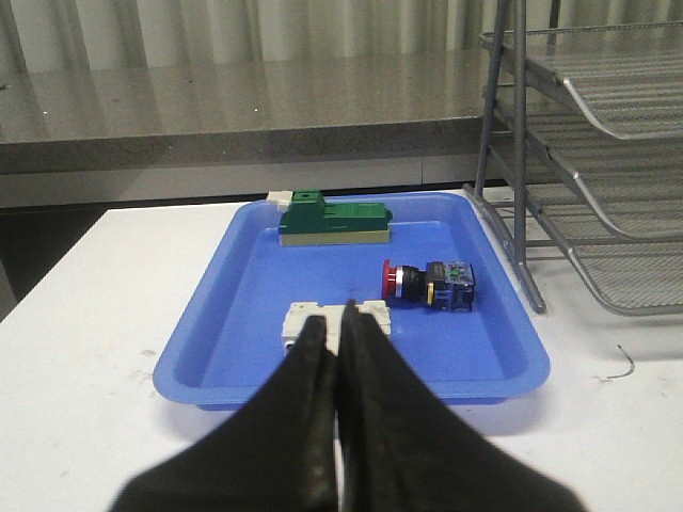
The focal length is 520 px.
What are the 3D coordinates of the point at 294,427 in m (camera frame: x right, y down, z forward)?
(-0.007, 0.027, 0.073)

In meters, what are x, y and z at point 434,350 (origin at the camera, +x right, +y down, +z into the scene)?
(0.070, 0.089, 0.394)

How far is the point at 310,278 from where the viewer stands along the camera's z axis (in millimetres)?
500

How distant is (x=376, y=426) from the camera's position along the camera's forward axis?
0.075 m

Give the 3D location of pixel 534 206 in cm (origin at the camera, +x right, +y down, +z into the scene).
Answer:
(16.4, -2.2, 45.0)

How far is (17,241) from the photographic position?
72.5 cm

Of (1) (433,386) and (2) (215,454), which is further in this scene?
(1) (433,386)

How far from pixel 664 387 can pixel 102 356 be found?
406mm

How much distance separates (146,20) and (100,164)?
0.634 m

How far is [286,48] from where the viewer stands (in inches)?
46.94

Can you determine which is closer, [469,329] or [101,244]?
[469,329]

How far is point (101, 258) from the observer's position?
0.568 meters

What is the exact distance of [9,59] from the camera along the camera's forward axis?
123.1cm

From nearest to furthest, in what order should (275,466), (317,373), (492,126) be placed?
(275,466) → (317,373) → (492,126)

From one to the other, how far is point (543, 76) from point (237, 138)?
382mm

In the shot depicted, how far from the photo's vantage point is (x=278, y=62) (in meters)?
1.167

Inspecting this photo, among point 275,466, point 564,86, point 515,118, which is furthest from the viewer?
point 515,118

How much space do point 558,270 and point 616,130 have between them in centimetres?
16.9

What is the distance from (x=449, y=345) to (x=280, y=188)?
0.371 meters

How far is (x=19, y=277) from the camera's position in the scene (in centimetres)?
74.9

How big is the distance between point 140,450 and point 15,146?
50.0 cm

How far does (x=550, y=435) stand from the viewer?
1.050 ft

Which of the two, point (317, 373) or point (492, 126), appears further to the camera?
point (492, 126)
